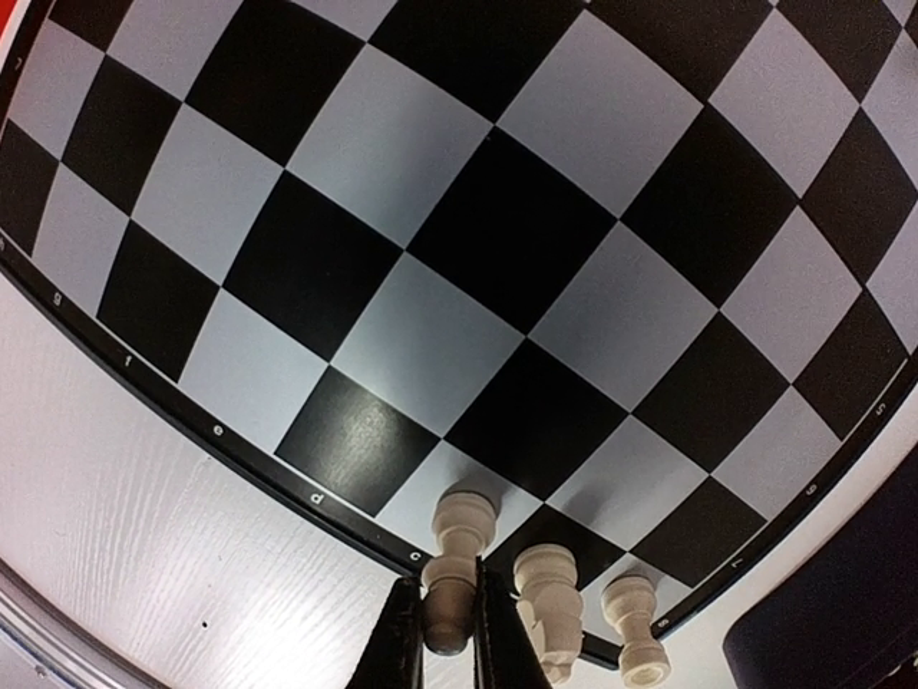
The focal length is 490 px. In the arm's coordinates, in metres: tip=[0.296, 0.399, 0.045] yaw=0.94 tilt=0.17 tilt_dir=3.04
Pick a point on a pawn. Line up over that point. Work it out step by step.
Pawn: at (464, 517)
Where the gripper would land: (445, 596)
Error right in the image ≈ 0.002 m
Error up in the image ≈ 0.004 m
Image right, in the arm's axes = (cos(yaw), sin(yaw)) = (cos(0.94), sin(0.94)) = (0.590, 0.808)
Image up, in the arm's axes = (-sin(yaw), cos(yaw)) = (-0.808, 0.590)
Move = error right × image right + error up × image up = 0.002 × (0.590, 0.808) + 0.004 × (-0.808, 0.590) = (-0.002, 0.004) m
Goal = tip + move = (0.296, 0.399) + (-0.002, 0.004) = (0.294, 0.403) m
Length of the move = √((-0.002)² + 0.004²) = 0.004 m
Lined up before the move (within 0.02 m)? 0.004 < 0.02, so yes
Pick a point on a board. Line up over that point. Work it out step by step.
Board: at (565, 259)
Where the gripper would land: (445, 596)
Error right in the image ≈ 0.024 m
Error up in the image ≈ 0.064 m
Image right, in the arm's axes = (cos(yaw), sin(yaw)) = (cos(0.94), sin(0.94)) = (0.590, 0.808)
Image up, in the arm's axes = (-sin(yaw), cos(yaw)) = (-0.808, 0.590)
Move = error right × image right + error up × image up = 0.024 × (0.590, 0.808) + 0.064 × (-0.808, 0.590) = (-0.038, 0.057) m
Goal = tip + move = (0.296, 0.399) + (-0.038, 0.057) = (0.258, 0.456) m
Length of the move = √((-0.038)² + 0.057²) = 0.069 m
Lined up before the move (within 0.02 m)? 0.069 ≥ 0.02, so no
